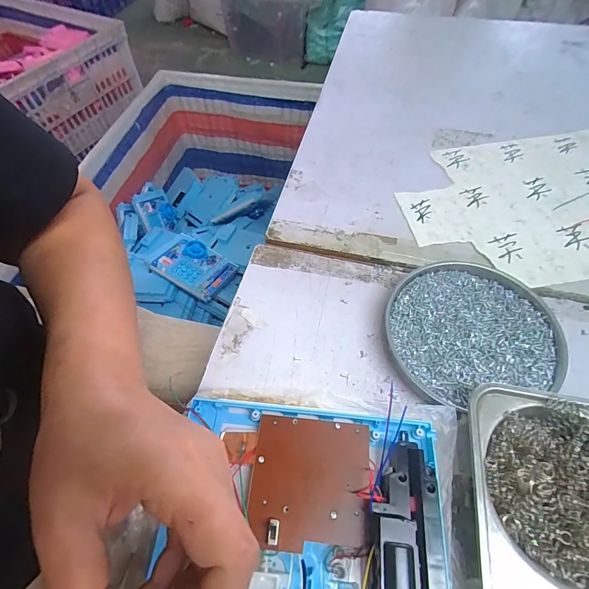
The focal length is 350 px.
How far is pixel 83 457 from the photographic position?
143 mm

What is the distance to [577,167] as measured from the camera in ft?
1.355

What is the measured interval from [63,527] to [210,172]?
1350 mm

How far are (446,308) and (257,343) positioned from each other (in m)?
0.173

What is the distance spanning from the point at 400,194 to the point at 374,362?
0.203 m

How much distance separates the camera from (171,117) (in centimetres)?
116.9

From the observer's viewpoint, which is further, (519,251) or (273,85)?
(273,85)

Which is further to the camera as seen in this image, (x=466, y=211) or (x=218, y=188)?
(x=218, y=188)

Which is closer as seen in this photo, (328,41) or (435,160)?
(435,160)

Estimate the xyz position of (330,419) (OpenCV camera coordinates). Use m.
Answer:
(0.024, 0.085, 0.237)

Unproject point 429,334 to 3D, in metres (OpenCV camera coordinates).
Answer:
(0.117, 0.034, 0.301)

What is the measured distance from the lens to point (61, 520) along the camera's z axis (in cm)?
13.5

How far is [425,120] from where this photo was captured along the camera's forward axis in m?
0.480

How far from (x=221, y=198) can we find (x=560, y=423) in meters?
0.984

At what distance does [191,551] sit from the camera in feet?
0.417

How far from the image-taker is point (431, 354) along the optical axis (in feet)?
0.954

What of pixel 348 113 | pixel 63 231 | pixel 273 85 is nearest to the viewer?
pixel 63 231

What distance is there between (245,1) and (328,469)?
2129mm

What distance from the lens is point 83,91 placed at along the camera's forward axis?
4.283ft

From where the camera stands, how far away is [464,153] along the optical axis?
1.407 feet

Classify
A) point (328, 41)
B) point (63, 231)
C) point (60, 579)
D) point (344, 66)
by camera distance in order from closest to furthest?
point (60, 579) < point (63, 231) < point (344, 66) < point (328, 41)

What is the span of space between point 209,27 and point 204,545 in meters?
2.579

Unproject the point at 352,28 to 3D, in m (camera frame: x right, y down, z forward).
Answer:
(0.101, -0.466, 0.612)
